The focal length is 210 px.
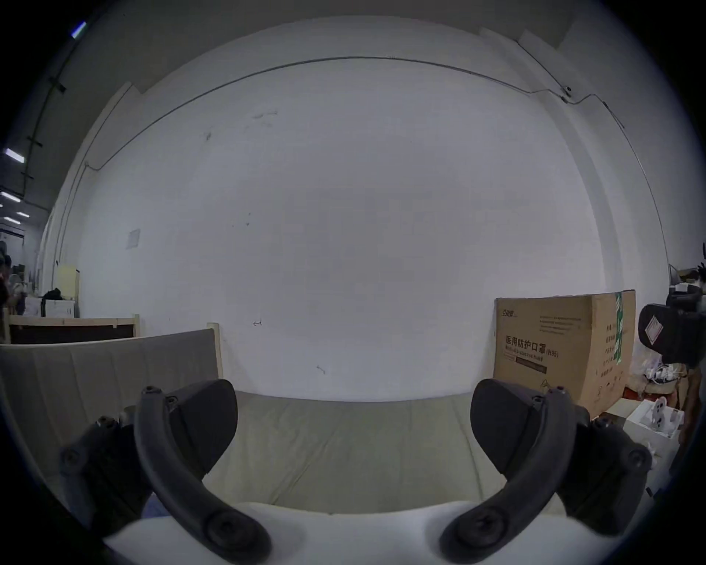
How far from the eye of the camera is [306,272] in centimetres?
102.0

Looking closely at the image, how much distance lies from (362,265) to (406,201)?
1.375 ft

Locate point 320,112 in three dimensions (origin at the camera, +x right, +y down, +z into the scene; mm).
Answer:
(-222, -1175, 1110)

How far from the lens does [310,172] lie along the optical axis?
3.504ft

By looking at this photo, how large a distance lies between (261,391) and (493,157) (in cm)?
201.8

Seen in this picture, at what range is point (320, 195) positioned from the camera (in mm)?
1052

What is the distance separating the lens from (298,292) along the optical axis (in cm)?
101.4

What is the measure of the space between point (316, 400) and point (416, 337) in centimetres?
59.6

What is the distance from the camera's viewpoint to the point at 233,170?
110.3 centimetres

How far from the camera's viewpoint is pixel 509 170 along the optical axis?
1.007m

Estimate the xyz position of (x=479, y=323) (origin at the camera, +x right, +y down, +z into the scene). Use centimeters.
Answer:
(66.4, 20.9, 96.0)

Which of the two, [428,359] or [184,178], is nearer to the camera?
[428,359]

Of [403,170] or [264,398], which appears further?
[403,170]

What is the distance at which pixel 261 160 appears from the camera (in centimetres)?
109.6

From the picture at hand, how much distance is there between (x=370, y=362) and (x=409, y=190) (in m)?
0.914

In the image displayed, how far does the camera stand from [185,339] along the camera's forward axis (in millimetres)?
740

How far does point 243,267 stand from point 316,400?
0.795 metres

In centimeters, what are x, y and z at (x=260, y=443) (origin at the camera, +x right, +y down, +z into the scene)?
(-32.1, 55.6, 54.0)

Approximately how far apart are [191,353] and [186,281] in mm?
537

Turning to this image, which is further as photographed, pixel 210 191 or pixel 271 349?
pixel 210 191

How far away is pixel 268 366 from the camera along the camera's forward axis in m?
0.988
